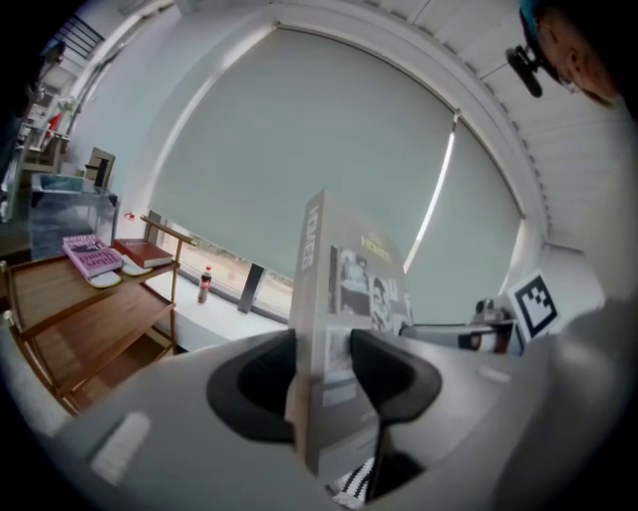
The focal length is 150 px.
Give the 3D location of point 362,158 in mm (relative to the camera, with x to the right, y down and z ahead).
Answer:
(212, -547, 736)

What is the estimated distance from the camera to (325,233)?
0.122m

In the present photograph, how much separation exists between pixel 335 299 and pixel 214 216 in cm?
88.8

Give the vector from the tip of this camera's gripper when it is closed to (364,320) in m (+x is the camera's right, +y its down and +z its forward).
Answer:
(0.025, 0.000, 0.005)

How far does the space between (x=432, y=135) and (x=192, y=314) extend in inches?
73.43

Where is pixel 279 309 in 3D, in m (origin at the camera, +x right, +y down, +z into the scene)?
(-0.316, 0.381, 1.004)

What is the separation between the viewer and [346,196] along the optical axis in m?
0.769

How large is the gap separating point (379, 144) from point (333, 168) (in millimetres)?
329

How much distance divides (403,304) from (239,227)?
0.820 meters

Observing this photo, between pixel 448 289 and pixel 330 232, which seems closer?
pixel 330 232

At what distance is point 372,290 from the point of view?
0.426ft

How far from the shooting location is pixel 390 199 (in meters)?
0.797

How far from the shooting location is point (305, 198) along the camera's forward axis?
74.7cm

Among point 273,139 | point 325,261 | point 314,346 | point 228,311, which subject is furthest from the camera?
point 228,311

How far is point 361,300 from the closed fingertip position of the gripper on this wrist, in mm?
30

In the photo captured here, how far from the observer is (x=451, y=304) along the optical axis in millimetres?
1018

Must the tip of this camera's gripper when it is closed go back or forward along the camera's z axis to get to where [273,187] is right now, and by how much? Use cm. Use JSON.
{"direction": "forward", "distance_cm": 60.6}

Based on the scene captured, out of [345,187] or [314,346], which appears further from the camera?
[345,187]

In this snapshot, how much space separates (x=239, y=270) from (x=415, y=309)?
128.0 centimetres

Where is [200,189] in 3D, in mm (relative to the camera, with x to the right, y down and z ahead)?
(-693, -377, 660)

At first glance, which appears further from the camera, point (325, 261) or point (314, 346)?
point (325, 261)

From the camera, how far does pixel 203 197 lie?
67.2 cm

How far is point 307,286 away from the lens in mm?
107

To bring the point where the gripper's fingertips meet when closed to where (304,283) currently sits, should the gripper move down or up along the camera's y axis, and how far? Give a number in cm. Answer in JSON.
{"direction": "up", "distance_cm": 3.3}

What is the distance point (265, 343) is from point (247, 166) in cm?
88.5

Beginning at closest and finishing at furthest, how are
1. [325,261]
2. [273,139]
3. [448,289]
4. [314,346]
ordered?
[314,346] < [325,261] < [273,139] < [448,289]

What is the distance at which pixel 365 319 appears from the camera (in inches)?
4.56
